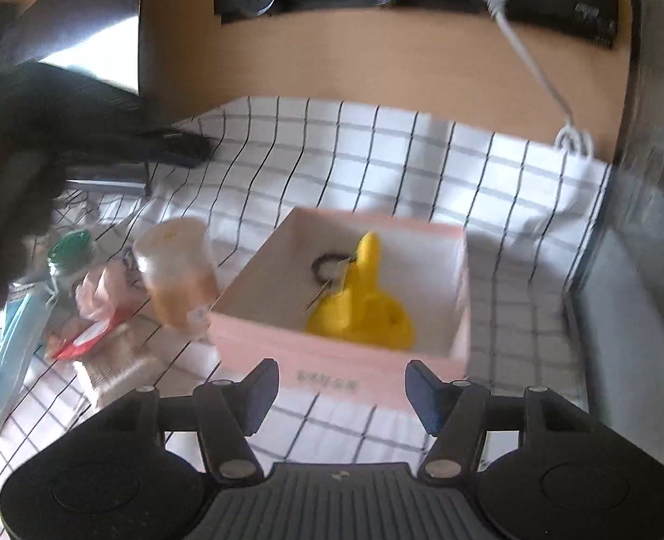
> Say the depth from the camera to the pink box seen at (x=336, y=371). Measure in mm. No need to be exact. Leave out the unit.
239
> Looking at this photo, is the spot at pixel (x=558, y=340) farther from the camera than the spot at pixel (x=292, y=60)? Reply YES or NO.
NO
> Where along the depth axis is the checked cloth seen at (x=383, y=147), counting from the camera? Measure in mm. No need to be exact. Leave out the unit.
381
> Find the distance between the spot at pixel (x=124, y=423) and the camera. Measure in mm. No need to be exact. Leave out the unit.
67
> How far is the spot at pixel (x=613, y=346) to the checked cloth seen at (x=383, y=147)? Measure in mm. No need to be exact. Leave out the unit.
313
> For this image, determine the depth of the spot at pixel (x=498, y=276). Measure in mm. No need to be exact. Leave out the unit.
360
